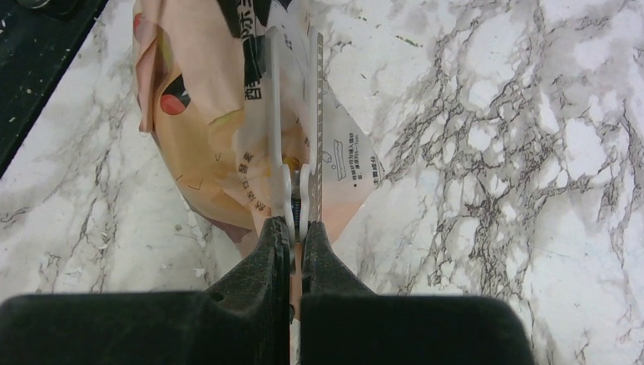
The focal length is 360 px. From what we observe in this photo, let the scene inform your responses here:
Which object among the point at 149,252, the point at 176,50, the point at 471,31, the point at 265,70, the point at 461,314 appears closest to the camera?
the point at 461,314

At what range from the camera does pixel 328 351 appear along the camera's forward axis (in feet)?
0.10

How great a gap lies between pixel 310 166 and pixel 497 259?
214mm

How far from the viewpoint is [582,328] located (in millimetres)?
294

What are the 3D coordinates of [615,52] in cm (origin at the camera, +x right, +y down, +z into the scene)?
(29.0, -12.8, 36.0)

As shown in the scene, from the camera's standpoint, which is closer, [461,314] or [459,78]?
[461,314]

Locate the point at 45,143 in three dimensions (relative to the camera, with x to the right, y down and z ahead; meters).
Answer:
(-0.227, -0.032, 0.288)

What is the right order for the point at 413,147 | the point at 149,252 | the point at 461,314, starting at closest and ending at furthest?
1. the point at 461,314
2. the point at 149,252
3. the point at 413,147

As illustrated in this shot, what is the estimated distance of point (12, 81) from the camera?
0.30m

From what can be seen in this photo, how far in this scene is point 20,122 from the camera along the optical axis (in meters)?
0.29

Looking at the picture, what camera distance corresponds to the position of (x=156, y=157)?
0.964 ft

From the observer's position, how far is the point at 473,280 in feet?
0.97

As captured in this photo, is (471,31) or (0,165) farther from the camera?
(471,31)

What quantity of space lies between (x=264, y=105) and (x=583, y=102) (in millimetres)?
330

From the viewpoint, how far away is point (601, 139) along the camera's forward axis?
13.22 inches

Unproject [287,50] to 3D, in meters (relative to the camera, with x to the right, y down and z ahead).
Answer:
(-0.016, -0.063, 0.171)

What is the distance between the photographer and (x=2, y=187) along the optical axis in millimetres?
277

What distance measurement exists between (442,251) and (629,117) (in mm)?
229

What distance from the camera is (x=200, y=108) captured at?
0.641 feet

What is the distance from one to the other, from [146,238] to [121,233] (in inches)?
0.78

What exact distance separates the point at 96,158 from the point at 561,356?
40.6 centimetres

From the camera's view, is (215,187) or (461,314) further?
(215,187)

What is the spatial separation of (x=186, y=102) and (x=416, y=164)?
0.645ft
